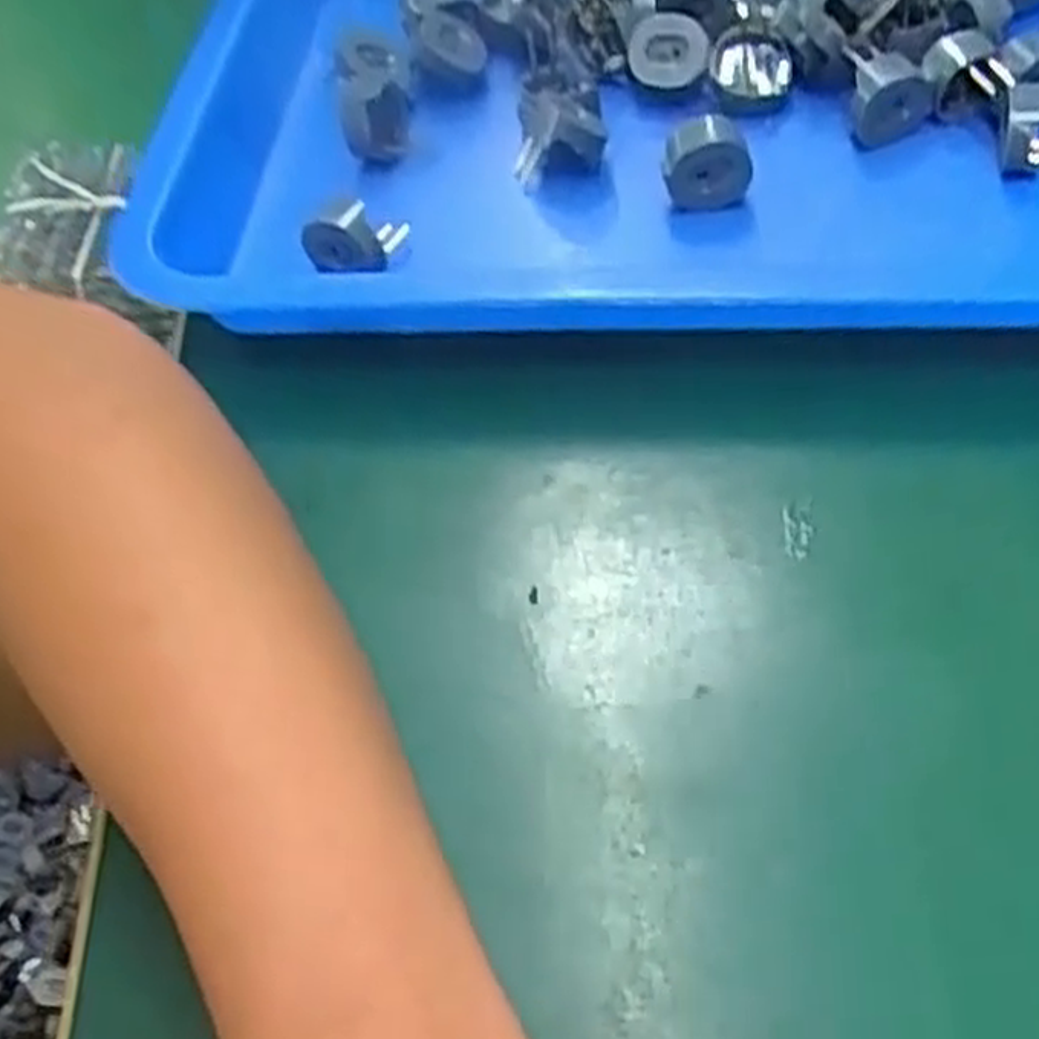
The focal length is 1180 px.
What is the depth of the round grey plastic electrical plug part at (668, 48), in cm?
42.4
